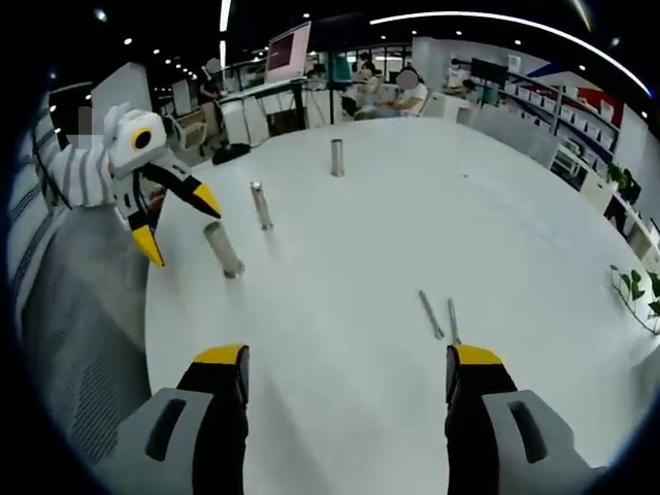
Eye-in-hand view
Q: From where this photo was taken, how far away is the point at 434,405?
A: ~12.6 cm
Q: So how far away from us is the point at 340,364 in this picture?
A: ~15.7 cm
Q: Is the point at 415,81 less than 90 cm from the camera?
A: No
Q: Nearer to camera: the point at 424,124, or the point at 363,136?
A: The point at 363,136
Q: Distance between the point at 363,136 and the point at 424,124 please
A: ~35.2 cm
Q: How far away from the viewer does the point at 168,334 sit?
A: ~16.5 cm
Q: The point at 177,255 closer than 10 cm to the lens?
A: No
